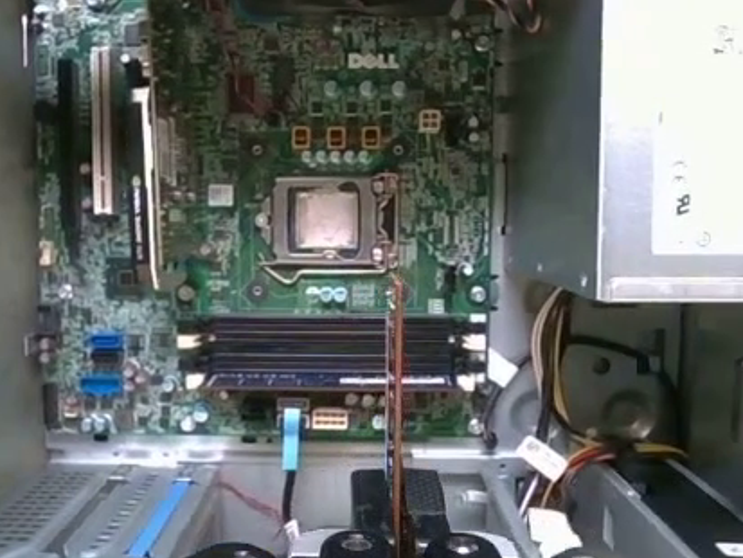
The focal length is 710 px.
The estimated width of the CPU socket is 5 centimetres.
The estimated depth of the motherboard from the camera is 38 centimetres.
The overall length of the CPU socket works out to 7 centimetres.
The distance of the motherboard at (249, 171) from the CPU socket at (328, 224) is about 5 centimetres.
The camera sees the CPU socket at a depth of 38 centimetres.
